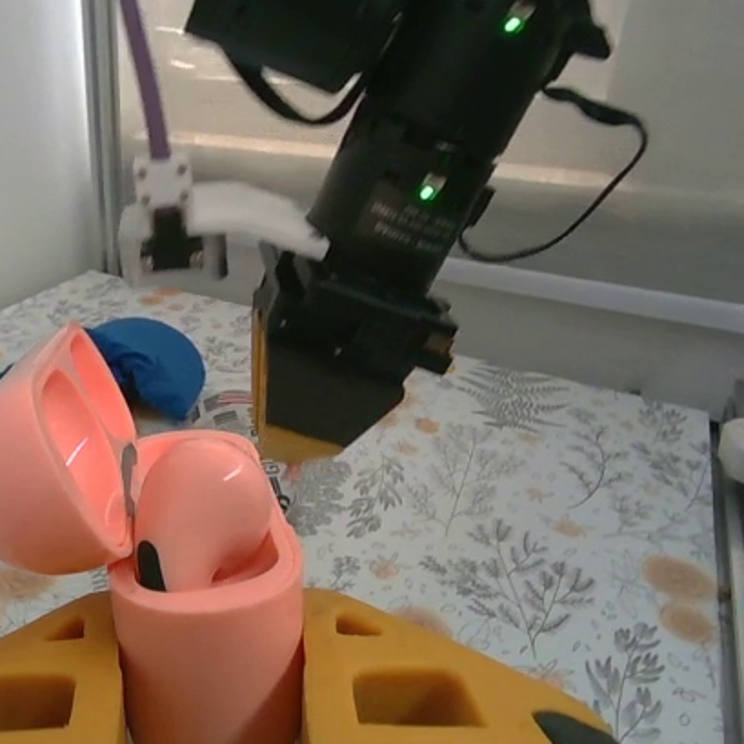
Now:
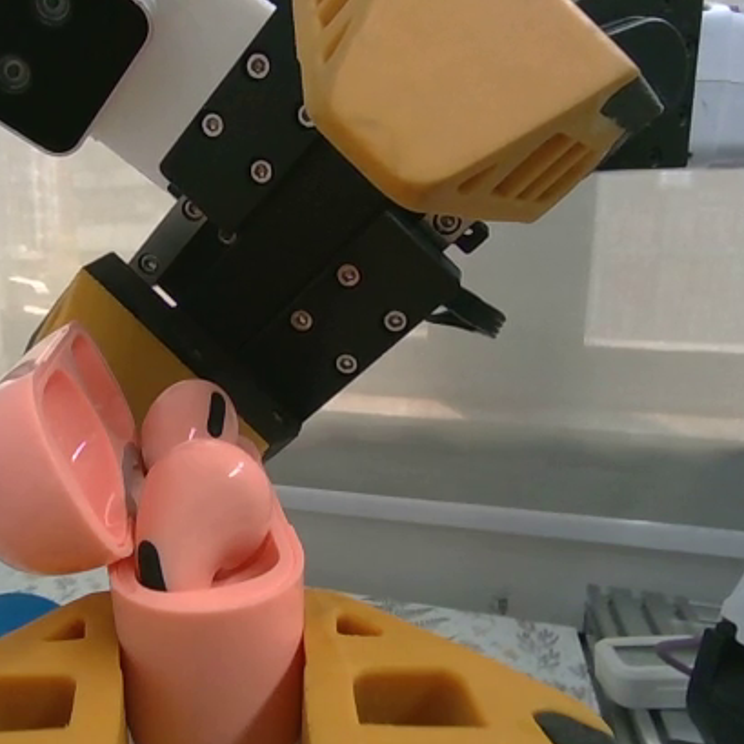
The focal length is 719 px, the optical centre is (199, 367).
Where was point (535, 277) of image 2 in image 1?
out of view
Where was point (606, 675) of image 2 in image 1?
[730, 452]
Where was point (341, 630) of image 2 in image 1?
on the gripper
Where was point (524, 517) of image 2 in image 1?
[679, 303]
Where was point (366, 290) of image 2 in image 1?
moved
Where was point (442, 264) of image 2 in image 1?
moved
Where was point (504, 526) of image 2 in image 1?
[653, 311]
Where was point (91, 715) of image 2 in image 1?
on the gripper
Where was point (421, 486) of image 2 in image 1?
[566, 262]
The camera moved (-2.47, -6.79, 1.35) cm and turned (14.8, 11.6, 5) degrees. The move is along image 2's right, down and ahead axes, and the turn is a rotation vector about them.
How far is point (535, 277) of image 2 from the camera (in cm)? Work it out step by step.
Same point in image 1: out of view, so can't triangulate
Depth ≈ 73.0 cm
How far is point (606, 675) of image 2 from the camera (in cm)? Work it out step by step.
Same point in image 1: (730, 452)
Lens distortion: too large to triangulate
Depth ≈ 56.9 cm
